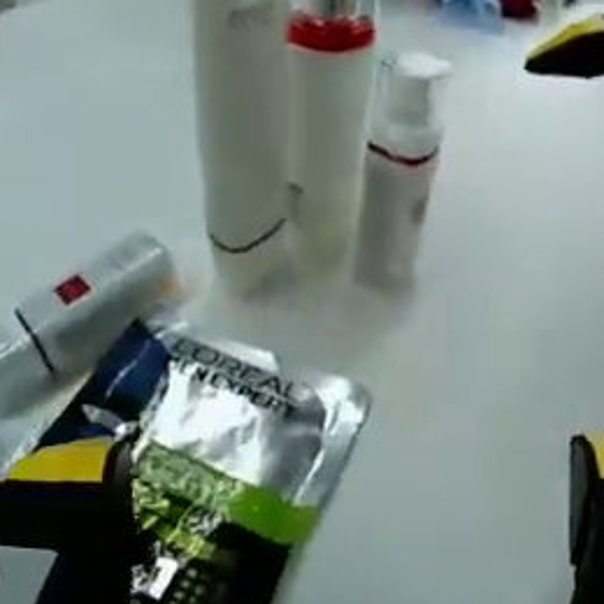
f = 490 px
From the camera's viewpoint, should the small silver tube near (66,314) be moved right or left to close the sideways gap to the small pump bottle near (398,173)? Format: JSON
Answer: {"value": "right"}
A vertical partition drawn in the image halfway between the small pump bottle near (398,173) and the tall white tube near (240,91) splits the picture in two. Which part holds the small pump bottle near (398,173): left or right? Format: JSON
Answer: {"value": "right"}
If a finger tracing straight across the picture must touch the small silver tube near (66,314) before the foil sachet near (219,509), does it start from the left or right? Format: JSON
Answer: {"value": "left"}
